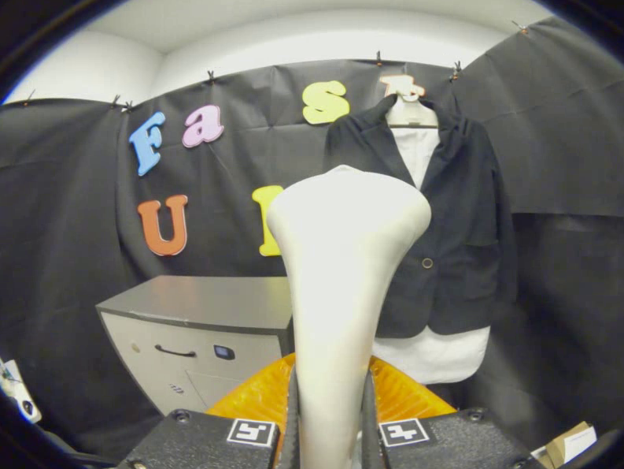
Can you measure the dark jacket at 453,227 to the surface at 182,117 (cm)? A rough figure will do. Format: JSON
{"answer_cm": 126}
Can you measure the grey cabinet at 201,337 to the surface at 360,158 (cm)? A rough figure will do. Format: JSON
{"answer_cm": 56}
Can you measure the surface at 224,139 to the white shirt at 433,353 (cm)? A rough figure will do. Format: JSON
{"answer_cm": 116}
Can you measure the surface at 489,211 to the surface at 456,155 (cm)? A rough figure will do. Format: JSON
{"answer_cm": 17}
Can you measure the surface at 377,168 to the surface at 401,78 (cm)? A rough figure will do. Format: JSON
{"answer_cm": 73}
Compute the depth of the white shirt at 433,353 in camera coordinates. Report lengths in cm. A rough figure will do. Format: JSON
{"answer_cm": 49}
